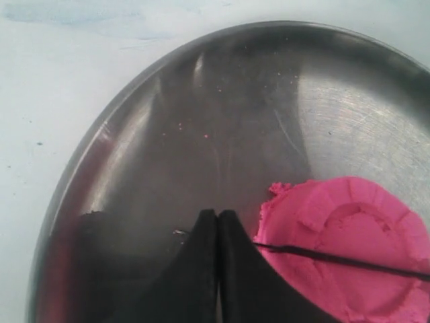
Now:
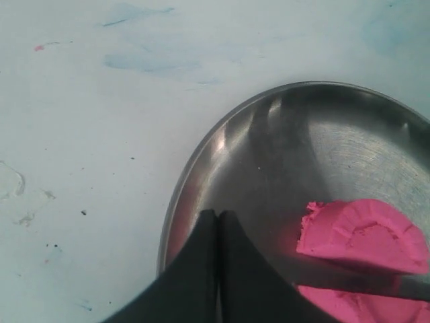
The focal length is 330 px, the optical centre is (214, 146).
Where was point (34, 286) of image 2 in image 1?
out of view
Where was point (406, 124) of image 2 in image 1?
[404, 77]
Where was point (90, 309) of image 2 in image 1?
out of view
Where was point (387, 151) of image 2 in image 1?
[380, 112]
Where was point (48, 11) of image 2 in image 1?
out of view
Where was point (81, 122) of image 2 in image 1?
out of view
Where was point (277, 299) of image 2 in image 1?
on the gripper
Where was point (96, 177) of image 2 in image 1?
out of view
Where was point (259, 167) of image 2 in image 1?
[205, 135]
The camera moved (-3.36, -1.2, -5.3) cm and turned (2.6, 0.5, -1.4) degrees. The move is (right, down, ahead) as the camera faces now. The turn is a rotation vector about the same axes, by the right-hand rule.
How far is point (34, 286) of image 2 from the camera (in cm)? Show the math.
Same point in image 1: out of view, so can't triangulate
Depth by eye ≈ 15.6 cm
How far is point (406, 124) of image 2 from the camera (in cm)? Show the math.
Same point in image 1: (404, 77)
Lens distortion: small
Without the rotation = (404, 77) rotated by (-2.6, -0.5, 1.4) degrees = (400, 97)
Parallax in y = 97 − 124 = -27 px
Pixels from centre = 97 − 146 = -49 px
Depth = (focal length × move down − pixels from centre × move ahead) ÷ parallax = (330 × (-1.2) − (-49) × (-5.3)) ÷ (-27) = (-396 − 259.7) ÷ (-27) = -655.7 ÷ (-27) = 24.3 cm
